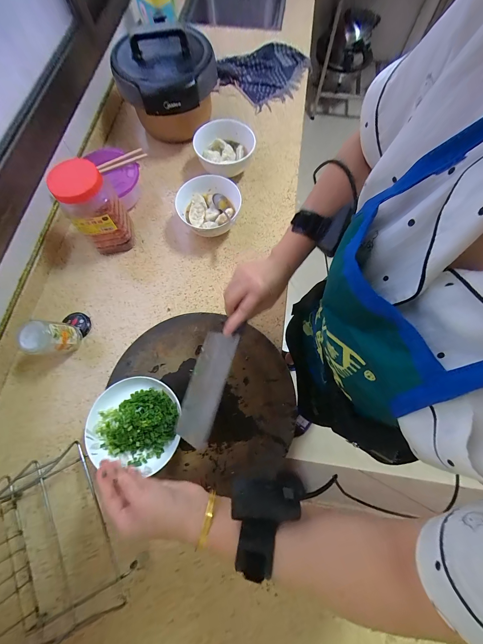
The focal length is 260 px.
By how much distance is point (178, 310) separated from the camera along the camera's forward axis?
60.7 cm

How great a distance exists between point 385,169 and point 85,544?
0.726 m

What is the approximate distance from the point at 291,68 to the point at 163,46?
50.6cm

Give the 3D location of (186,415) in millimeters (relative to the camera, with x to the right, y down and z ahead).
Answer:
(-88, 151, 412)

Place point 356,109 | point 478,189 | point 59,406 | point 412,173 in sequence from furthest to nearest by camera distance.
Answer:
point 356,109 > point 59,406 > point 412,173 > point 478,189

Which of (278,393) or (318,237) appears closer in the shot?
(318,237)

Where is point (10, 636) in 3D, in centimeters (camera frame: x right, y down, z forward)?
(-31.8, 43.3, 35.2)

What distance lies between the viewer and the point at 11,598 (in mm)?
373

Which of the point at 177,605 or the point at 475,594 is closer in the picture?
the point at 475,594

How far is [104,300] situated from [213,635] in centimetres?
66.7

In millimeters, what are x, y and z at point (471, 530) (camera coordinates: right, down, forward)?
(165, 150, 183)

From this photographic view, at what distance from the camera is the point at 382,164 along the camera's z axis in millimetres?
254

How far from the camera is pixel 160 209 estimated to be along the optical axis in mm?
707

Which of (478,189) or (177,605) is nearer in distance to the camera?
(478,189)

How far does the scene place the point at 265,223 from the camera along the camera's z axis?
680 millimetres

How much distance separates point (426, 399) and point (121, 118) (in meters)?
1.045

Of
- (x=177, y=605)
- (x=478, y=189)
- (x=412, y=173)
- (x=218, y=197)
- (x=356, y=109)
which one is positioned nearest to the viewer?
(x=478, y=189)

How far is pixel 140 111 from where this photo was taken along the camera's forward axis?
0.644 metres

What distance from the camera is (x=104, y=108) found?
0.749 meters

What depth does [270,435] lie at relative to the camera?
1.570 ft

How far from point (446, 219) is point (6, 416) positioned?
77.6cm

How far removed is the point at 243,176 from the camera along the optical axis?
2.391ft

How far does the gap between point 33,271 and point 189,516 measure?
0.623 m
